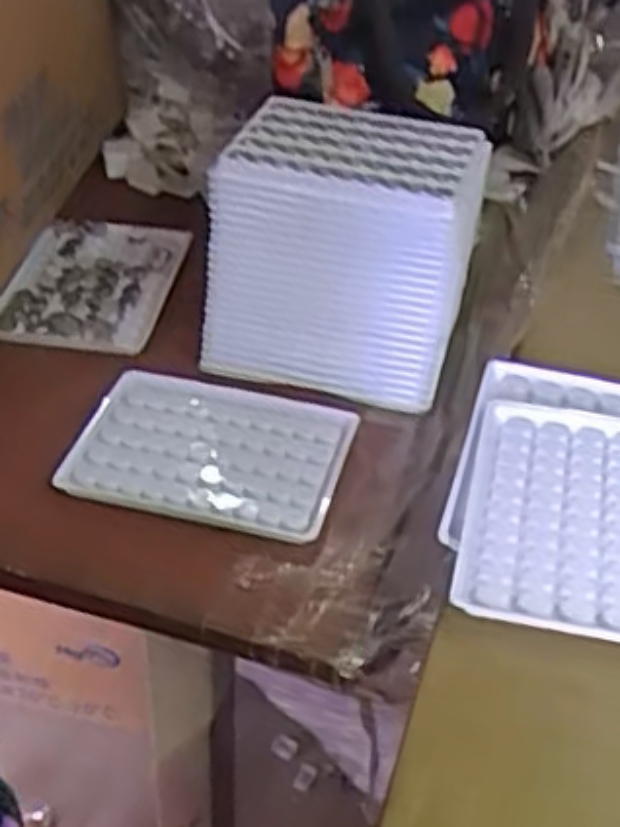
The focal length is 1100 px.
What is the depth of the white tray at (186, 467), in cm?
54.7
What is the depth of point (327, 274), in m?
0.532
